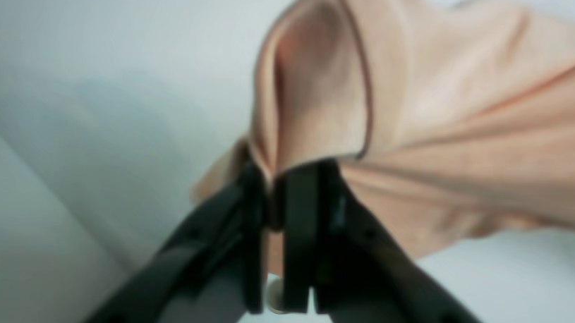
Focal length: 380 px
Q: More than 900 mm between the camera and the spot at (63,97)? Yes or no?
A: No.
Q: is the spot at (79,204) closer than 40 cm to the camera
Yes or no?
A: No.
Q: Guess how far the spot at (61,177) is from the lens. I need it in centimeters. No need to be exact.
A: 66 cm.
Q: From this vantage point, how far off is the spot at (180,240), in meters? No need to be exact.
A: 0.08 m.
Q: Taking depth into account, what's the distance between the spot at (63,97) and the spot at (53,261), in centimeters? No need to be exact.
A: 28 cm.
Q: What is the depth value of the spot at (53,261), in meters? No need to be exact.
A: 0.64 m.
